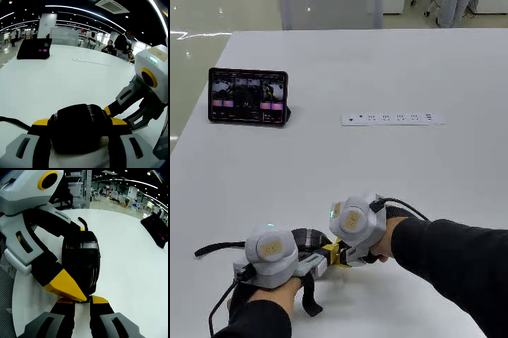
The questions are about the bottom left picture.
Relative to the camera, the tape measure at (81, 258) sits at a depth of 83 mm.
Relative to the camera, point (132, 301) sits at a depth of 110 mm.
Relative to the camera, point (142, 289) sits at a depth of 123 mm.
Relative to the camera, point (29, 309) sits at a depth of 90 mm.
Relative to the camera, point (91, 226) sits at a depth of 247 mm.
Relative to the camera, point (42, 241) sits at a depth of 209 mm.
